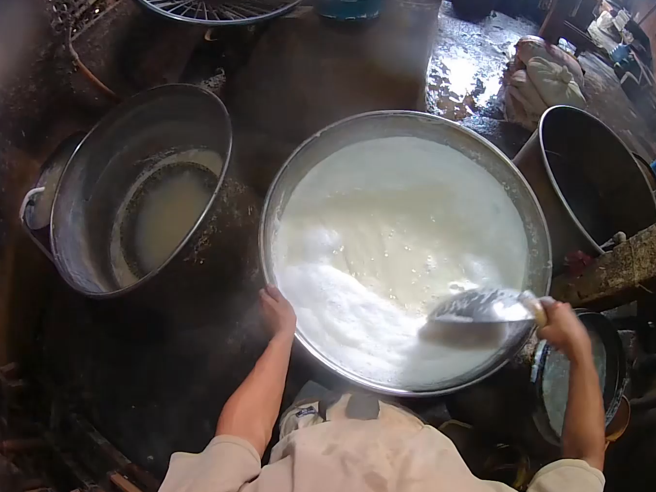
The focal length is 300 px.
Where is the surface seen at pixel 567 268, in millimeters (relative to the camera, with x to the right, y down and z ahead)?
(853, 83, 825)

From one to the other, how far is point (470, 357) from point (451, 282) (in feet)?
0.69

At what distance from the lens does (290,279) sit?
29.47 inches

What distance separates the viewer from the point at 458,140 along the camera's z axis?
841mm

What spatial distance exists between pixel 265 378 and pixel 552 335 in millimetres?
489

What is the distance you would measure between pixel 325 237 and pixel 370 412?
1.596 feet

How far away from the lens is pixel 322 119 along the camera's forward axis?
1314 millimetres

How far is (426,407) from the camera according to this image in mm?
1220

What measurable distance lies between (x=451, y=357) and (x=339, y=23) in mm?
1132

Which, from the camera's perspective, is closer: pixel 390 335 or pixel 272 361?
pixel 272 361

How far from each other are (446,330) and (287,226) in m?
0.51

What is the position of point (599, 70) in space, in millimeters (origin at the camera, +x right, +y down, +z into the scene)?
(3411, -2311, 2121)

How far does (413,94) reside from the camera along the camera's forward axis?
135.7cm

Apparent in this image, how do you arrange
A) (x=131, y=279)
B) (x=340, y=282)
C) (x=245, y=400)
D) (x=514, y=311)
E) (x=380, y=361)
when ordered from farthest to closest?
(x=131, y=279) > (x=340, y=282) > (x=380, y=361) > (x=514, y=311) > (x=245, y=400)

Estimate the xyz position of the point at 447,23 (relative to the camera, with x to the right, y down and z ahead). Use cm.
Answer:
(112.3, -223.3, 220.3)

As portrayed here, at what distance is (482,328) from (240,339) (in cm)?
103.2

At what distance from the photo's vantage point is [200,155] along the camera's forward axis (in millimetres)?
1157

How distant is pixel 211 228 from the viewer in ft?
2.56

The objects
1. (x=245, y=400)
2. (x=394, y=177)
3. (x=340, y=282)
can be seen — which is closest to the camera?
(x=245, y=400)

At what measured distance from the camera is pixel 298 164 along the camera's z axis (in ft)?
2.66

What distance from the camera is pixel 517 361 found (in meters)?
0.66

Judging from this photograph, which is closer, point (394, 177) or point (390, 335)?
point (390, 335)

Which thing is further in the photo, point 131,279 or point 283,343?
point 131,279
